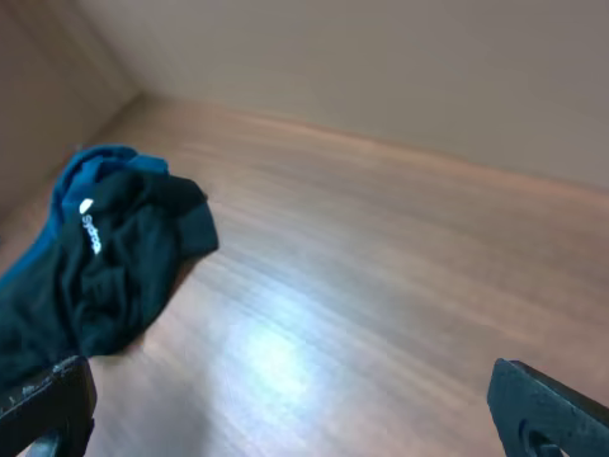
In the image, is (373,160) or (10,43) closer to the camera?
(373,160)

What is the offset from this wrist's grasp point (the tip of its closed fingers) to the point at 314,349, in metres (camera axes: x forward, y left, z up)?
(0.306, -0.010, -0.083)

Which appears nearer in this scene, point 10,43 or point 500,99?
point 500,99

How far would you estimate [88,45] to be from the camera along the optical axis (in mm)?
848

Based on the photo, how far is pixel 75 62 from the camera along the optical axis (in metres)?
0.844

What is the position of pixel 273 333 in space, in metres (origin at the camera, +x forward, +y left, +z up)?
(0.428, 0.033, -0.109)

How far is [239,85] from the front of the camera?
0.673m

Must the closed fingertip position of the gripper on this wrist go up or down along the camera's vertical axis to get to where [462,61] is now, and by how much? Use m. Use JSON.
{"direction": "up", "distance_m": 0.190}

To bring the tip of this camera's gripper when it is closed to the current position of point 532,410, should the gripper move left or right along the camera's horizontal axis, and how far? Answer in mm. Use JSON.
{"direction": "right", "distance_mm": 45}

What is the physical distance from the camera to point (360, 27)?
0.425 meters

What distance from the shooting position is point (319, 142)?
0.598 metres

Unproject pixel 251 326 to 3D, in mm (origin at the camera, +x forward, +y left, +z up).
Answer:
(442, 57, -106)

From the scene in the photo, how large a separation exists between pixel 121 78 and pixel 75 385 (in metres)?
0.982

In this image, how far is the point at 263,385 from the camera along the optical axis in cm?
39.6

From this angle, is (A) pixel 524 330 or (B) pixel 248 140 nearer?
(A) pixel 524 330

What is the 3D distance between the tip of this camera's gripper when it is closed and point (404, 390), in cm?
28.6

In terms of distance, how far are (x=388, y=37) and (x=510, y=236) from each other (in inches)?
9.12

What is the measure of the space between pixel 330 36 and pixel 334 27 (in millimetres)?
15

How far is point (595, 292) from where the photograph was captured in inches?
13.44

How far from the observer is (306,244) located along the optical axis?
48.6cm

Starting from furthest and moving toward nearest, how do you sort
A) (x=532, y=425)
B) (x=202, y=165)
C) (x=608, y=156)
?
1. (x=202, y=165)
2. (x=608, y=156)
3. (x=532, y=425)

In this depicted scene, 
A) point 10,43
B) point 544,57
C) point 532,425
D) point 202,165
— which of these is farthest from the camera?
point 10,43

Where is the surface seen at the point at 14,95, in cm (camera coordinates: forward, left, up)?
(78.1, 55.9, 25.6)

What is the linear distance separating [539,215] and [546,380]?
0.374 meters

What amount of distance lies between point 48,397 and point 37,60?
3.055ft

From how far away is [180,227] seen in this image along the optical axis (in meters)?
0.544

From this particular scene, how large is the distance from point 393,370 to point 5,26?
34.61 inches
